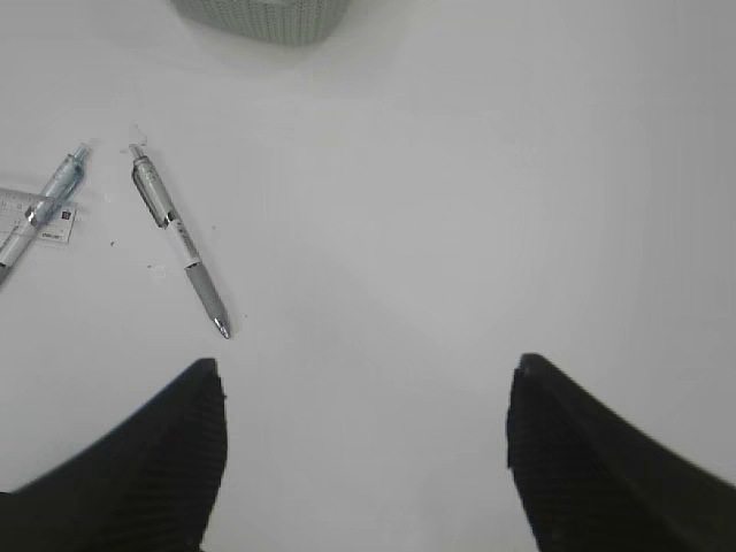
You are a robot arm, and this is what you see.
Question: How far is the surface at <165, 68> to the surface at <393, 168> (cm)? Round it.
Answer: approx. 18 centimeters

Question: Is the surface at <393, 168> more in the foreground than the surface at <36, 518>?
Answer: no

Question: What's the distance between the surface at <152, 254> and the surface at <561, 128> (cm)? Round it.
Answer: approx. 32 centimeters

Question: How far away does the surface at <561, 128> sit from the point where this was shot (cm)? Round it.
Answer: approx. 44 centimeters

